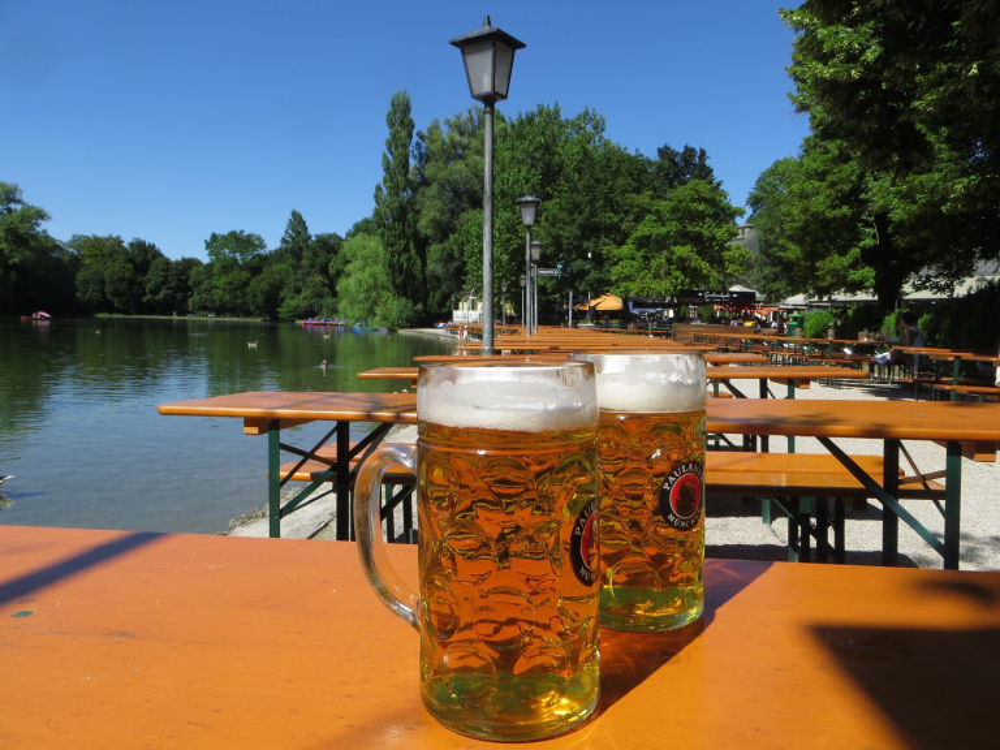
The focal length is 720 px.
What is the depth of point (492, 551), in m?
0.549
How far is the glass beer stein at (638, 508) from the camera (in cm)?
70.4
